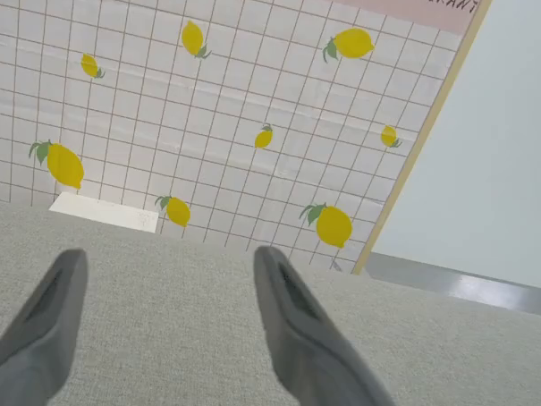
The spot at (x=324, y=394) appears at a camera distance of 3.7 inches.
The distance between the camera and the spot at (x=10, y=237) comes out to 13.5 inches.
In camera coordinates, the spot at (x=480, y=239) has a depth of 51.6 inches.
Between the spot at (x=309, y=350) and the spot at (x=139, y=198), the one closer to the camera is the spot at (x=309, y=350).
